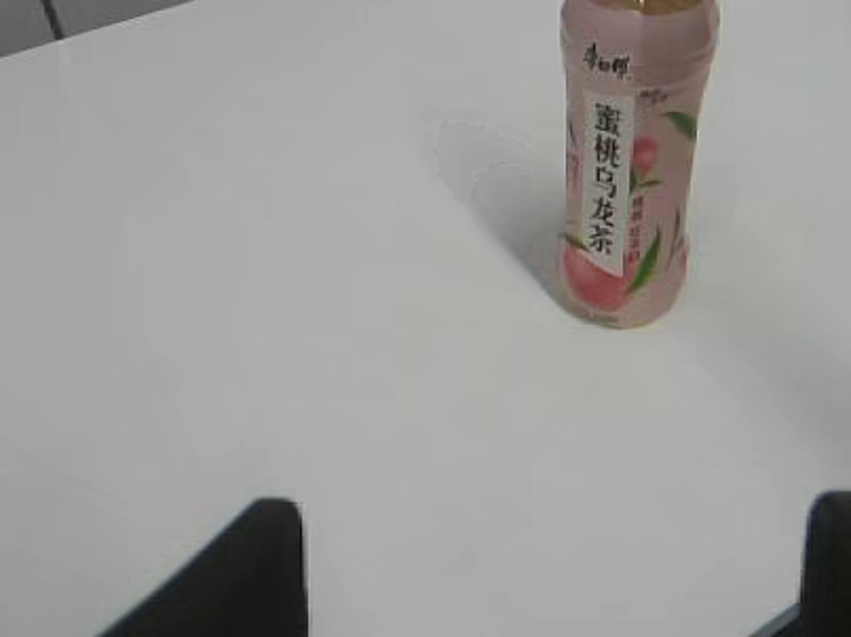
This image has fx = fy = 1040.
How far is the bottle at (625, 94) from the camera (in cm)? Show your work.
Physical span: about 5.3 cm
Opposite edges: (568, 94), (701, 95)
Span in pixels = sqrt((701 - 568)^2 + (95 - 94)^2) = 133 px
Depth = focal length * physical span / span in pixels = 1040 * 5.3 / 133 = 41.4 cm
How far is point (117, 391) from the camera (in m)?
0.462
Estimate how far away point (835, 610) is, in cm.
10.5
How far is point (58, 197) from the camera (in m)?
0.557
